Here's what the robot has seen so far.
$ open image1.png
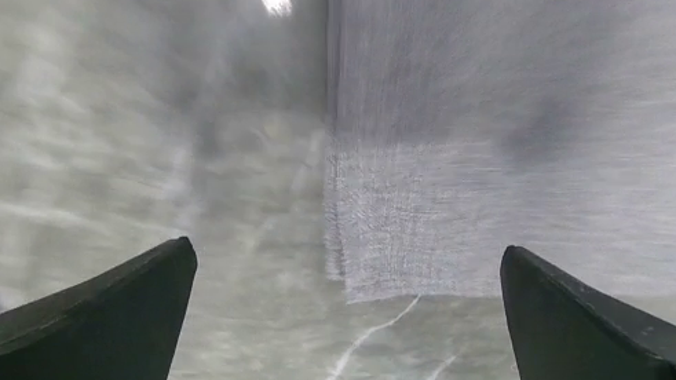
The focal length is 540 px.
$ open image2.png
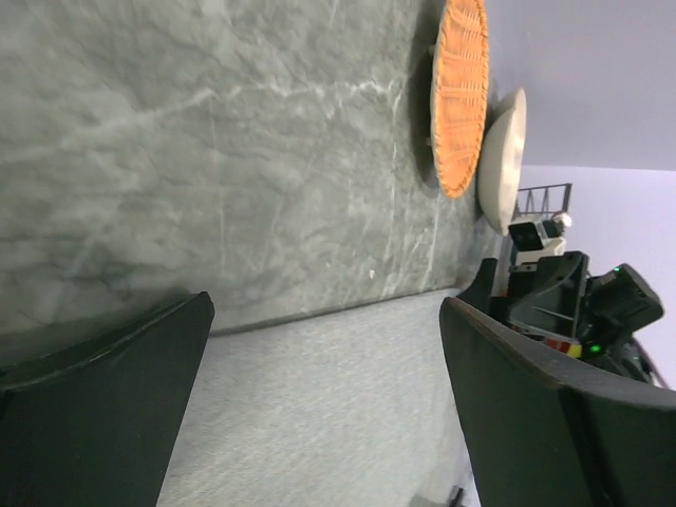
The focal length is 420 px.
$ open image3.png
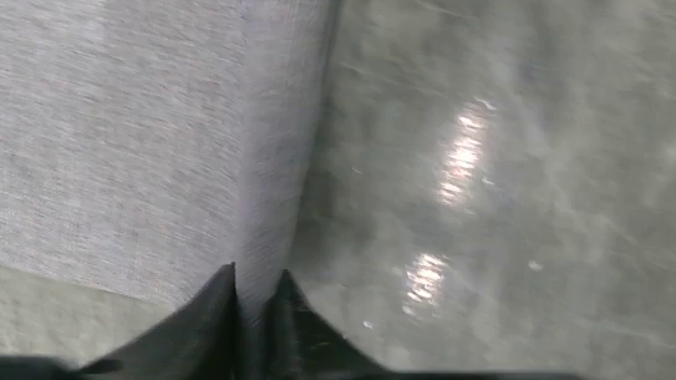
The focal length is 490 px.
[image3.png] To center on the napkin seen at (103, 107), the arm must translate left.
